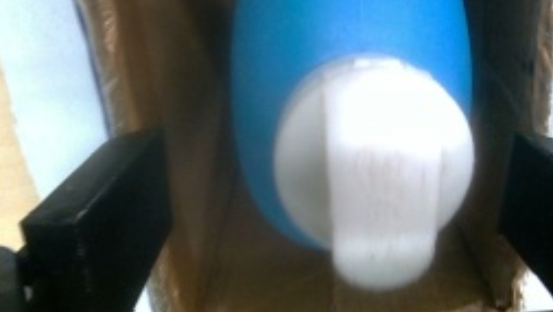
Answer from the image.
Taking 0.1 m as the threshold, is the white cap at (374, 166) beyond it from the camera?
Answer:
No
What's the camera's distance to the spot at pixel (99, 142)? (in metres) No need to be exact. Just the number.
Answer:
0.29
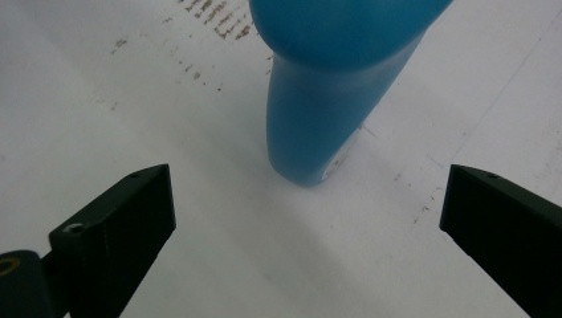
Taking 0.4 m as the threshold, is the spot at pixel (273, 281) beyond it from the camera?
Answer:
No
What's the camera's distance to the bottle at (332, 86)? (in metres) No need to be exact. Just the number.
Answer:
0.08
